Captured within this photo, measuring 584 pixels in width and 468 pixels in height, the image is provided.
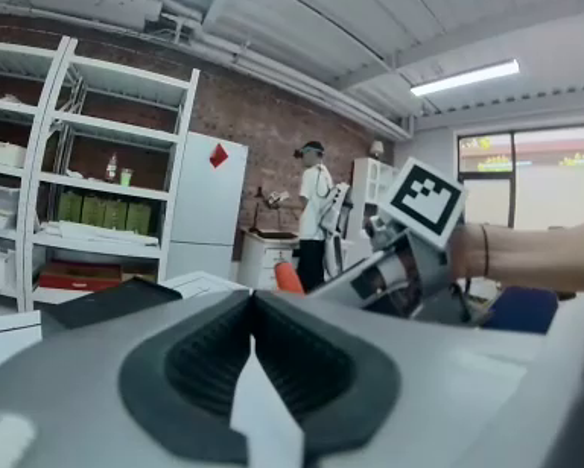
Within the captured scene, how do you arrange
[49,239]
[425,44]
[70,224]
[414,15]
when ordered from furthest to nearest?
[425,44]
[414,15]
[70,224]
[49,239]

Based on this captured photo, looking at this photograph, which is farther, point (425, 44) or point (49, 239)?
point (425, 44)

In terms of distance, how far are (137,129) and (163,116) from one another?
0.76 m

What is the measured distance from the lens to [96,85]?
4.107 feet

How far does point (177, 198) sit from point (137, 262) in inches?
33.25

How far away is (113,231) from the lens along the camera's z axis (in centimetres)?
138.7

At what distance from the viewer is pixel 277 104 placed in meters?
2.52

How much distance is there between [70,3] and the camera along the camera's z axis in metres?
0.74

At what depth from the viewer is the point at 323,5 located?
4.693 feet

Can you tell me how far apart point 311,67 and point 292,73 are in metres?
0.64

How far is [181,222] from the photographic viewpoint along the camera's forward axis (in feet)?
5.19

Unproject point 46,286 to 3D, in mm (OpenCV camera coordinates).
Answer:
(-1721, 508, 1123)

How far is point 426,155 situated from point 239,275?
3.67 metres

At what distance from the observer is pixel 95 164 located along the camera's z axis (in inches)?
59.72

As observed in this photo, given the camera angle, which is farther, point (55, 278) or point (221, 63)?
point (221, 63)

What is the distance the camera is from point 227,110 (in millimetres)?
2161

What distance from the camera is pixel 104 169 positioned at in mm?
1576

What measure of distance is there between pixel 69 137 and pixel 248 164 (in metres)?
1.86

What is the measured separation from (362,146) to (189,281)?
3627 millimetres

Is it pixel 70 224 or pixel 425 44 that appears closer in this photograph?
pixel 70 224

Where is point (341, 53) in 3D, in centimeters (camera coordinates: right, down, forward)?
(67.3, -204.6, 216.7)

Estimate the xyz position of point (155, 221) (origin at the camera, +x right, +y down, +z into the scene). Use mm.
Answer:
(-1185, -73, 1794)

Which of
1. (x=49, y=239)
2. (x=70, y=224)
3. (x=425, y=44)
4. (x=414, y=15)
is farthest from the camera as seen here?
(x=425, y=44)
